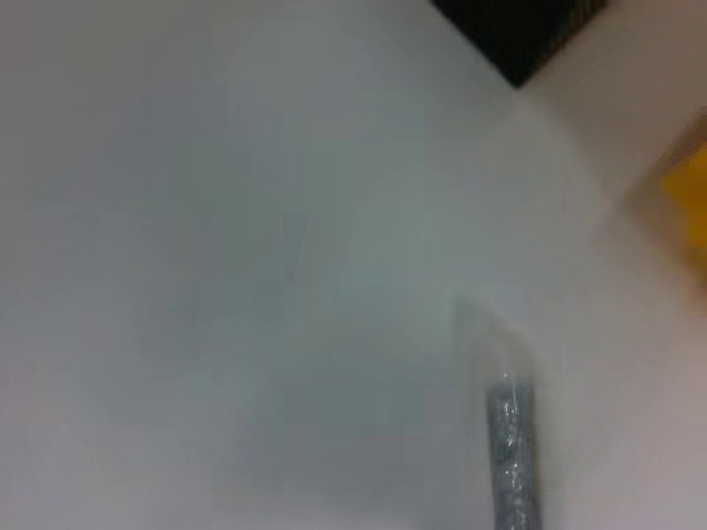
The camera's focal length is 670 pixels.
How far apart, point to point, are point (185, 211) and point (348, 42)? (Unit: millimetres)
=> ~76mm.
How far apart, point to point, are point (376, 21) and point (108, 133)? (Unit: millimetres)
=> ~93mm.
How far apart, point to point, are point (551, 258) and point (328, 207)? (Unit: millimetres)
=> ~73mm.
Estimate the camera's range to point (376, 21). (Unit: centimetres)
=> ~22.0cm.
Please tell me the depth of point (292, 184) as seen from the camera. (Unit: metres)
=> ~0.213m.
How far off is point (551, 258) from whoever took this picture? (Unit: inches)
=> ~8.5in.
